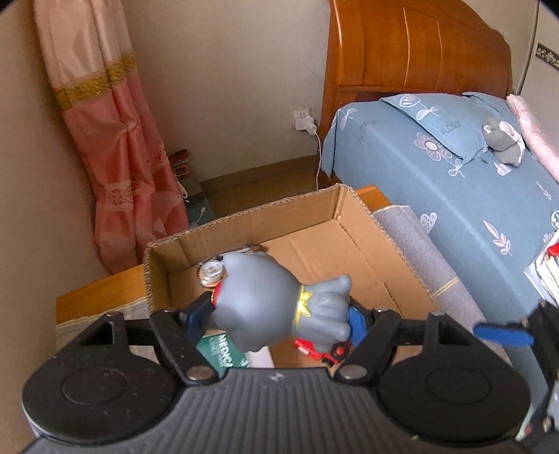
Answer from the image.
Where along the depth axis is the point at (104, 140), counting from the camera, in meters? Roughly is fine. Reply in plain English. The camera is separated from the point at (104, 140) by 0.54 m.
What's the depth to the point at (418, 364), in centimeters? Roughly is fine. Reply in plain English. From the viewpoint of this photo, the point at (418, 364) is 6 cm away.
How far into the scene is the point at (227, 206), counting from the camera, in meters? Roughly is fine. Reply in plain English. Along the camera's viewing axis, the point at (227, 206) is 1.16 m out.
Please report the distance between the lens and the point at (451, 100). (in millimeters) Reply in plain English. The range from the camera to the point at (451, 100) is 846 mm.
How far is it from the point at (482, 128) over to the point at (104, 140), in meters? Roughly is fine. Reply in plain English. The straight-line distance between the point at (482, 128) and the point at (104, 140) is 1.32 m.
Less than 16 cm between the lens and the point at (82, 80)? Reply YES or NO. NO.
